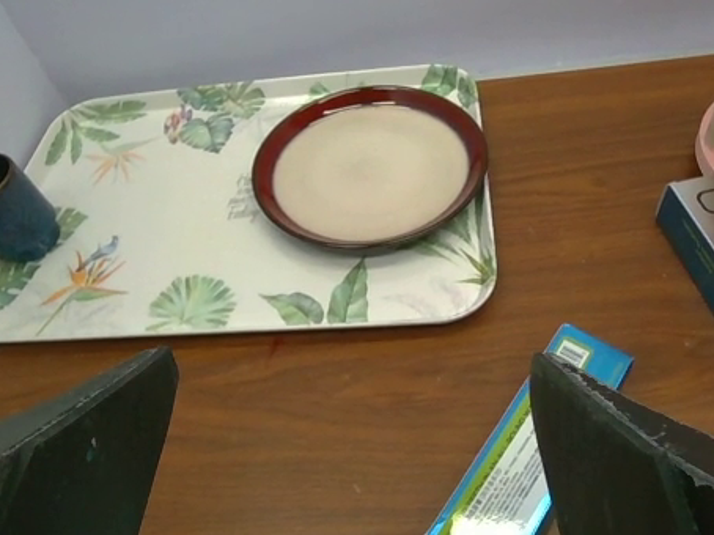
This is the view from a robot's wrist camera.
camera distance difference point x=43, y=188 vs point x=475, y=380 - 199 millimeters.
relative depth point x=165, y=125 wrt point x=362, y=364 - 206 millimeters.
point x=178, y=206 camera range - 565 millimeters.
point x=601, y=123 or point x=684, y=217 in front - Point x=684, y=217.
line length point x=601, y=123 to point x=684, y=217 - 156 millimeters.
